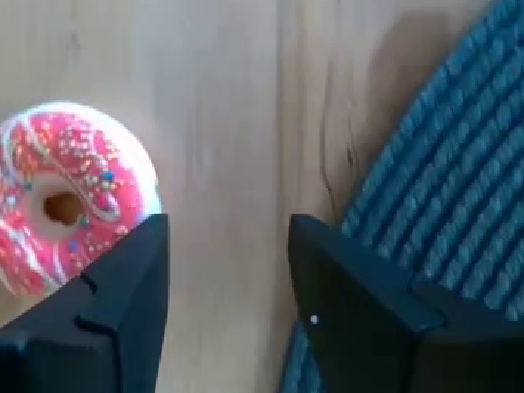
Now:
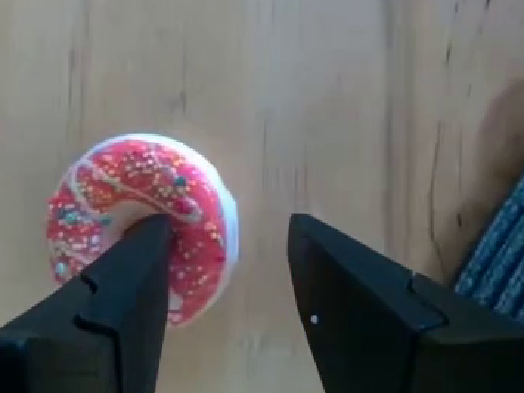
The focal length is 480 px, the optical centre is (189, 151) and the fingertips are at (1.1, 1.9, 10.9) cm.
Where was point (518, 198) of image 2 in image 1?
[405, 133]
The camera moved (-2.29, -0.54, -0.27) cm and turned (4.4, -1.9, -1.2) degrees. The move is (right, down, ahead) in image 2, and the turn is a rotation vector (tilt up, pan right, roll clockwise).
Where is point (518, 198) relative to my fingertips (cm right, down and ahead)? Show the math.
In image 1: (405, 133)
Lens distortion: small
Corrected for the turn = (405, 133) rotated by (-4.4, 1.9, 1.2) degrees = (424, 175)
Disparity in x = 424 - 518 = -94 px
Pixels from centre = 424 - 189 = 235 px
Depth = (focal length * move right - pixels from centre * move ahead) / disparity = (480 * (-2.29) - 235 * (-0.27)) / (-94) = (-1099.2 - (-63.45)) / (-94) = -1035.75 / (-94) = 11.0 cm
Right of the camera = (x - centre x) * depth / focal length = (518 - 189) * 11.0 / 480 = 7.5 cm
Down from the camera = (y - centre y) * depth / focal length = (198 - 151) * 11.0 / 480 = 1.1 cm
From the fingertips = (right, down, depth) - fingertips = (7.5, 1.1, 11.0) - (1.1, 1.9, 10.9) = (6.4, -0.8, 0.1) cm
Would closing now pinch that exact spot? no
